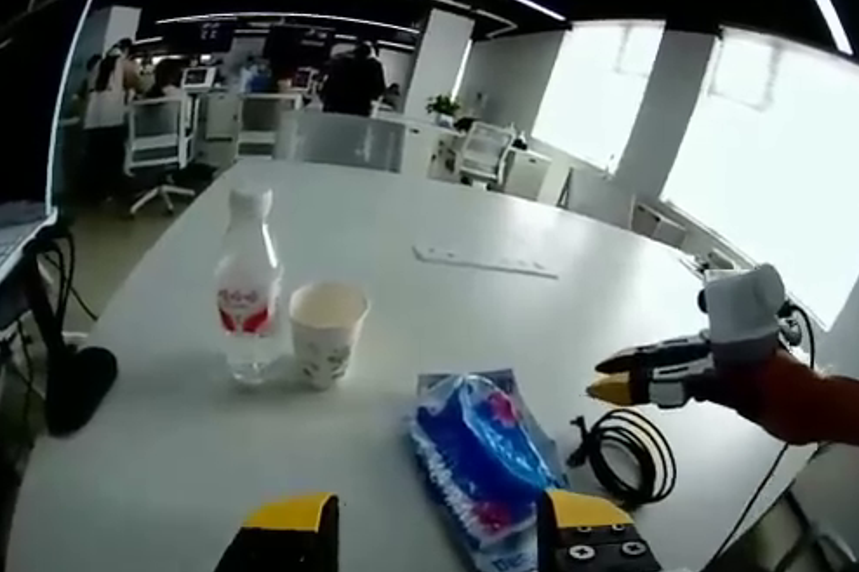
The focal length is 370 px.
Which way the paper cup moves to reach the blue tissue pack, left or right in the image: right.
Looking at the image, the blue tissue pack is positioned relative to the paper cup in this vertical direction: down.
